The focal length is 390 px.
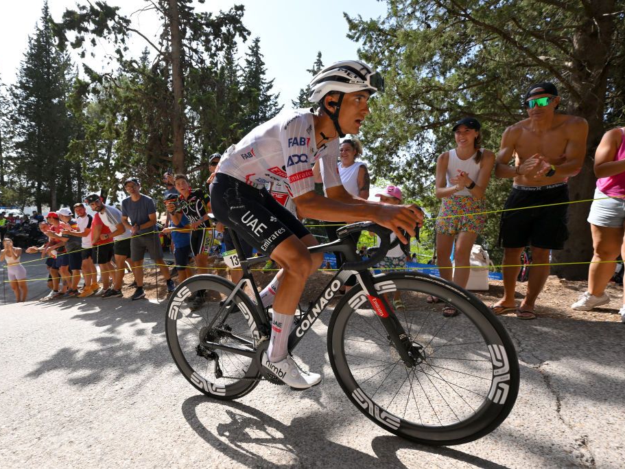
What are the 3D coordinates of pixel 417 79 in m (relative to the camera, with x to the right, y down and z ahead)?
(2.29, -3.36, 8.50)

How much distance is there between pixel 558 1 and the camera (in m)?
6.07

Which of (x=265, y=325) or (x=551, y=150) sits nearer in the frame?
(x=265, y=325)

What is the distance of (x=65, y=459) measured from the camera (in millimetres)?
2177

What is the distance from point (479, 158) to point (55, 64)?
167 ft

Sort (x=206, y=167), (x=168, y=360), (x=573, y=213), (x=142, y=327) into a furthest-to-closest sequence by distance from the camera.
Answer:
(x=206, y=167), (x=573, y=213), (x=142, y=327), (x=168, y=360)

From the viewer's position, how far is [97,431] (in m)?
2.46

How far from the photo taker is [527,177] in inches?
156

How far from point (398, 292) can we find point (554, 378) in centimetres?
135

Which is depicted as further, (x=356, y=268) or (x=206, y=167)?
(x=206, y=167)

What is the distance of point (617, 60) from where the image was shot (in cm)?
696

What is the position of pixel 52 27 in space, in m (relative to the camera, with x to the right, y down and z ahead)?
(-7.73, -6.14, 11.84)

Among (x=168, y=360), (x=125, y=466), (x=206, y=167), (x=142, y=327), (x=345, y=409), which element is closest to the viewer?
(x=125, y=466)

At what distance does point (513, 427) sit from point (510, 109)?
329 inches

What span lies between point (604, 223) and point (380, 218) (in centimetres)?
326

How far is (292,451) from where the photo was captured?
2.14m

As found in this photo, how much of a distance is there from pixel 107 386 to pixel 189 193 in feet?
12.7

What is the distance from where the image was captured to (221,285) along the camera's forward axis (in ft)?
9.20

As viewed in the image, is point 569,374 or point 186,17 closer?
point 569,374

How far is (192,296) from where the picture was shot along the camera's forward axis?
294 cm

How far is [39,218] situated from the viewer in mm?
22333

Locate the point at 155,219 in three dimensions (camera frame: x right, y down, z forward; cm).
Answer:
(-303, -29, 763)

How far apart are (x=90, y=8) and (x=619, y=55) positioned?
13.7 meters
